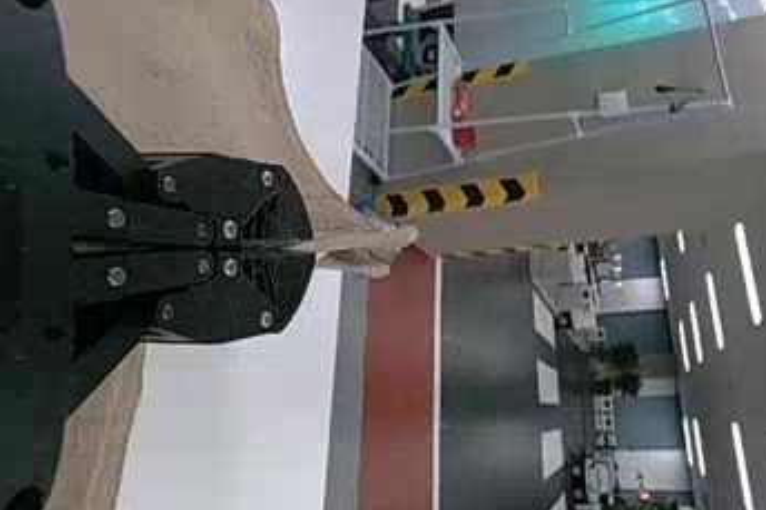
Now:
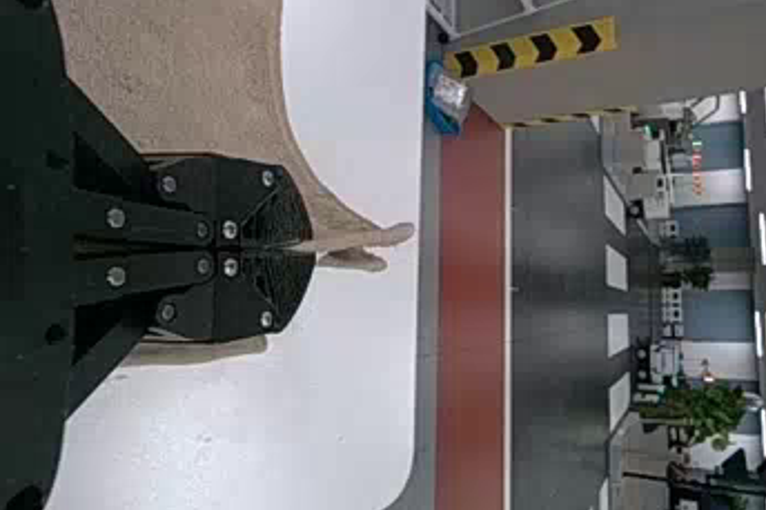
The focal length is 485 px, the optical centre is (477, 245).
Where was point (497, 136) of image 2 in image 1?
[428, 267]
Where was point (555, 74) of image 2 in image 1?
[484, 218]
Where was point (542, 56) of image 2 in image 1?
[470, 202]
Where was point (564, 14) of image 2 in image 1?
[491, 166]
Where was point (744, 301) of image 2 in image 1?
[673, 407]
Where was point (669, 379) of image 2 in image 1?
[605, 498]
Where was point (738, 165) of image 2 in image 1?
[656, 274]
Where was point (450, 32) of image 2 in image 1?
[383, 176]
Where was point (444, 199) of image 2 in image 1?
[370, 338]
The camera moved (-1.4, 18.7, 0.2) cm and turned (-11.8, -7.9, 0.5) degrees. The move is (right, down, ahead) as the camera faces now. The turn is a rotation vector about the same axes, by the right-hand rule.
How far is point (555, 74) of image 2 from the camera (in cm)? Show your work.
Match in image 1: (484, 218)
Lens distortion: small
With the camera's turn undone = (484, 218) rotated by (11.8, 7.9, -0.5) degrees = (552, 114)
Parallax in y = 114 − 74 = 40 px
Pixels from centre = 114 − 245 = -131 px
Depth = (focal length × move down − pixels from centre × move ahead) ÷ parallax = (485 × 18.7 − (-131) × 0.2) ÷ 40 = (9069.5 − (-26.2)) ÷ 40 = 9095.7 ÷ 40 = 227.4 cm
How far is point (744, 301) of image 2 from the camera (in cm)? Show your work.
Match in image 1: (673, 407)
Lens distortion: small
With the camera's turn undone = (673, 407) rotated by (11.8, 7.9, -0.5) degrees = (745, 307)
Parallax in y = 307 − 301 = 6 px, too small to triangulate
Estimated depth ≈ 1269.7 cm
